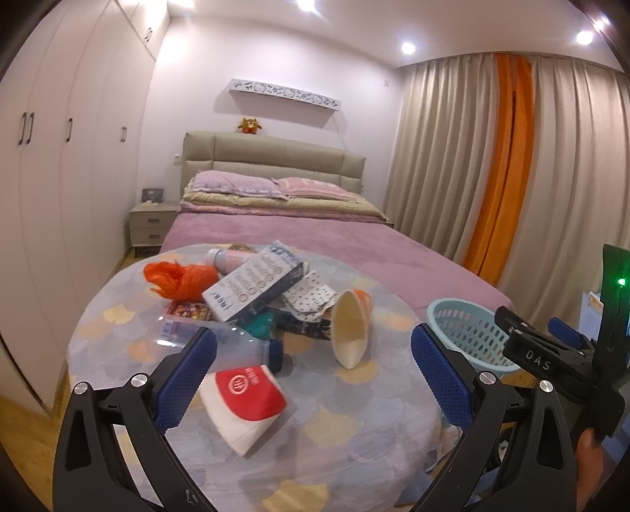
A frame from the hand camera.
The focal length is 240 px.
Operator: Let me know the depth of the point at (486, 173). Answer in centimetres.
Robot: 162 cm or so.
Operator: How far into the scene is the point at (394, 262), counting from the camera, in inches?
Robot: 49 in from the camera.
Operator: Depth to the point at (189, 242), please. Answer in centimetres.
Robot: The camera is 104 cm from the point at (189, 242).
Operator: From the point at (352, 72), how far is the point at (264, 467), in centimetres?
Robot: That's roughly 318 cm.
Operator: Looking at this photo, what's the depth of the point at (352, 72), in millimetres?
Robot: Depth: 2188 mm.
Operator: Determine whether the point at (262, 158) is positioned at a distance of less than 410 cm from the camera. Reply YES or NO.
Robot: YES
